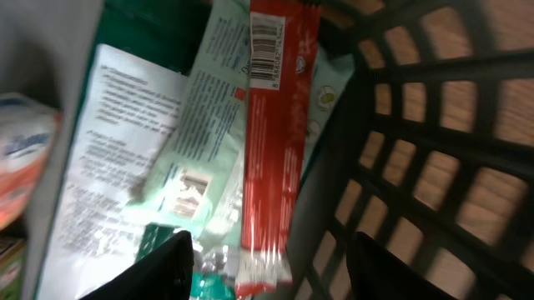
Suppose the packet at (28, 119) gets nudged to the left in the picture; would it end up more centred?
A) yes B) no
B
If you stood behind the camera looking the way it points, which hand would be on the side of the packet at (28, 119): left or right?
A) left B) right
A
